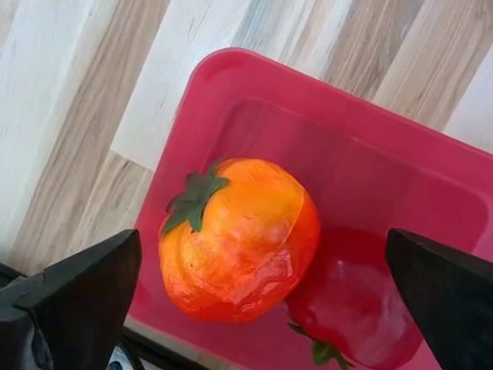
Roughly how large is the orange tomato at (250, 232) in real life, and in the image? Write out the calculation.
True size ≈ 7.3 cm
Edges: (184, 312), (295, 180)
Size in the image = √((295 - 184)² + (312 - 180)²) = 172 px
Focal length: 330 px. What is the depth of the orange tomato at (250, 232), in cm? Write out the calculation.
Depth = focal length × true size / size in the image = 330 × 7.3 / 172 = 14.0 cm
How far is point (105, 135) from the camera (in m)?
0.211
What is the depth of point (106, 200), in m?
0.217
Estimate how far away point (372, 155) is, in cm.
19.6
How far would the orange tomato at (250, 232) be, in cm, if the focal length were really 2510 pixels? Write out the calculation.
Depth = focal length × true size / size in the image = 2510 × 7.3 / 172 = 106.5 cm
